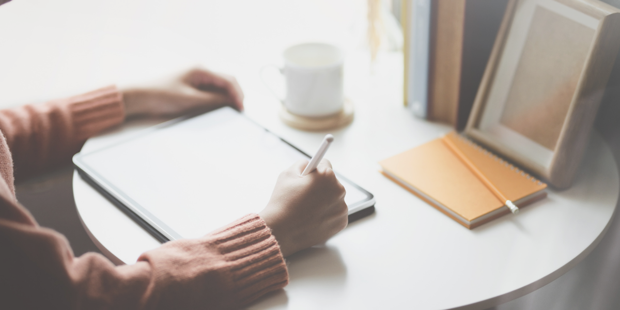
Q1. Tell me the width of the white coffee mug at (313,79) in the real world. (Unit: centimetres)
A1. 9.5cm

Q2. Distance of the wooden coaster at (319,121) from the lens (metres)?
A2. 0.878m

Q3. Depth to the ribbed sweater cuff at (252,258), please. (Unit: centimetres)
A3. 64.2cm

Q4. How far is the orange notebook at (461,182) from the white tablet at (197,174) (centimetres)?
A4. 29.2cm

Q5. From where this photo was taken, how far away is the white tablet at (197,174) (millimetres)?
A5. 759mm

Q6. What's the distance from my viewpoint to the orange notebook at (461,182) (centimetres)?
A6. 74.9cm

